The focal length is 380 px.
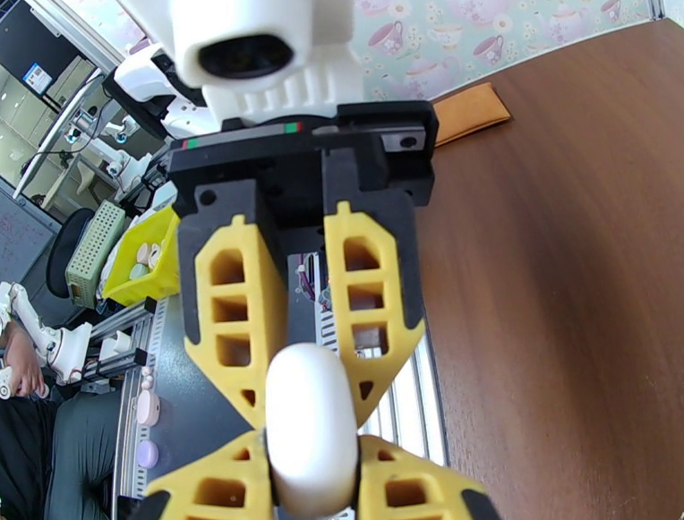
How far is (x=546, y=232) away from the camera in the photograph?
13.75 inches

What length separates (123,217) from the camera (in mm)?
948

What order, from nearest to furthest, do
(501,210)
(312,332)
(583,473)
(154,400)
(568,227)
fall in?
1. (583,473)
2. (568,227)
3. (501,210)
4. (312,332)
5. (154,400)

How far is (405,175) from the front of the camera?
0.14 metres

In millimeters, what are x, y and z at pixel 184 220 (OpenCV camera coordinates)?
(-49, -12, 110)

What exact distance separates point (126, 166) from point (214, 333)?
3.805 ft

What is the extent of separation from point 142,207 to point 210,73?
3.902 ft

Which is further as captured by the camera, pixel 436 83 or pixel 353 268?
pixel 436 83

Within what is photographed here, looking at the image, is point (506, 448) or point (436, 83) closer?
point (506, 448)

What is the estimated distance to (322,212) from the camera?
138mm

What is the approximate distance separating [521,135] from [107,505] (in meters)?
1.09

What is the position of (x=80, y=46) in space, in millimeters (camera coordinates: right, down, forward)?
(-430, -360, 423)

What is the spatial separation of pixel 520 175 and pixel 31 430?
3.277 feet

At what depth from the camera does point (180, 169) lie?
0.360 ft

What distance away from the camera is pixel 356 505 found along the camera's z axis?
0.240 ft

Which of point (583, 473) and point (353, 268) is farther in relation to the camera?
point (583, 473)

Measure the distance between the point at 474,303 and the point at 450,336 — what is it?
0.04 meters

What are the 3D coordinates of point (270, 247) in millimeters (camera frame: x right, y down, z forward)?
(-24, -4, 125)

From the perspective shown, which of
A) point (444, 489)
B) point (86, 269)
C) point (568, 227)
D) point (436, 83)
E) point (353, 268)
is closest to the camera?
point (444, 489)

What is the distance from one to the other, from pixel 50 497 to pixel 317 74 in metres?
0.92

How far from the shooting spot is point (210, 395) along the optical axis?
468 mm

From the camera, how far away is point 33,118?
88.46 inches

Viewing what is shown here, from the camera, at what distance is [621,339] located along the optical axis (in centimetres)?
25.5
